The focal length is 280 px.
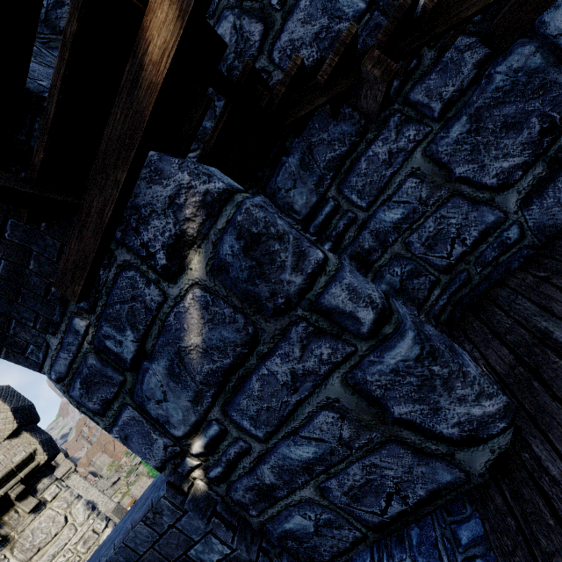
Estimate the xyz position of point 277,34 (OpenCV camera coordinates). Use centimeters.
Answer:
(-4, -229, 262)

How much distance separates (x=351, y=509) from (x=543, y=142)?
10.9 ft

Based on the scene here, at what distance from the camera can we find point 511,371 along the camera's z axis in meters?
2.05

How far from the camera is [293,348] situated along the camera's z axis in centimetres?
173

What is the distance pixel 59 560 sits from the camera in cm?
807

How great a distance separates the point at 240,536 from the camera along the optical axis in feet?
7.38

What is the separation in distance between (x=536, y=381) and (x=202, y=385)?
2.24 metres

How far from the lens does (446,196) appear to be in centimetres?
269

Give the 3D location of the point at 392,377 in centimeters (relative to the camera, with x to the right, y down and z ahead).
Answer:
(65, 56, 163)

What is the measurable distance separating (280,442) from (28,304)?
6.98 feet

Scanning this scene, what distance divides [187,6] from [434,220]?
8.37 ft

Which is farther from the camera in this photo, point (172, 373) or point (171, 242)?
point (172, 373)

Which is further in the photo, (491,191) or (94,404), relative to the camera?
(491,191)

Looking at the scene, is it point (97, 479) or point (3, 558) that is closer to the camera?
point (3, 558)

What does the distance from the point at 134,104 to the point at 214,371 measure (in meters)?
1.59

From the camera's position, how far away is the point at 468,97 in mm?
2428

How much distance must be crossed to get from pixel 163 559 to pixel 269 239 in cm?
300

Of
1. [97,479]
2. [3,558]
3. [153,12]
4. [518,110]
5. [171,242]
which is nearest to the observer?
[153,12]

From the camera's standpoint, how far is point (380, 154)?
271 centimetres

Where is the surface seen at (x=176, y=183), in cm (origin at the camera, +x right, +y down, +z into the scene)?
(-59, -56, 160)

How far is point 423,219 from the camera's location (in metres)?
2.79

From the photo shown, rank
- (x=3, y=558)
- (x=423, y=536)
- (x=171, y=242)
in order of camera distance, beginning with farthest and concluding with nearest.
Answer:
(x=3, y=558) > (x=423, y=536) > (x=171, y=242)

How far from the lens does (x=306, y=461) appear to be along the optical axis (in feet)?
6.52
